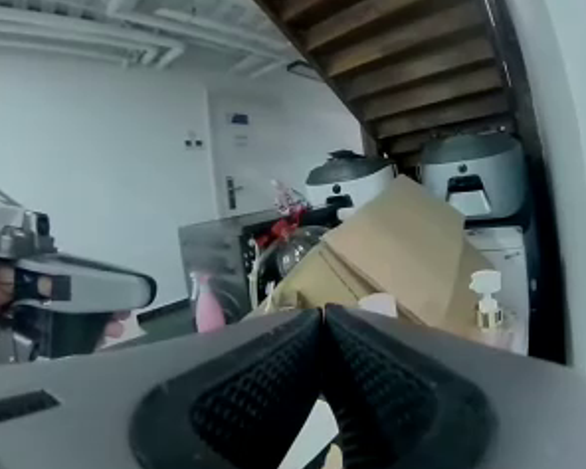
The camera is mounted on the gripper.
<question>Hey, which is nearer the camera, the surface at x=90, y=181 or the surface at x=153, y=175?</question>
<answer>the surface at x=90, y=181</answer>
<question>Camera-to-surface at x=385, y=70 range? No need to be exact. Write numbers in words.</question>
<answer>one hundred ninety-one centimetres</answer>
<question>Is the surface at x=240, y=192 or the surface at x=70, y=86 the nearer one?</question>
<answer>the surface at x=70, y=86</answer>
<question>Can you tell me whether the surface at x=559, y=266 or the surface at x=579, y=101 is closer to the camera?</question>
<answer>the surface at x=579, y=101</answer>
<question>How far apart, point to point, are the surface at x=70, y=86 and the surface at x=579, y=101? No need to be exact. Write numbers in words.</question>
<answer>two hundred ninety-five centimetres</answer>
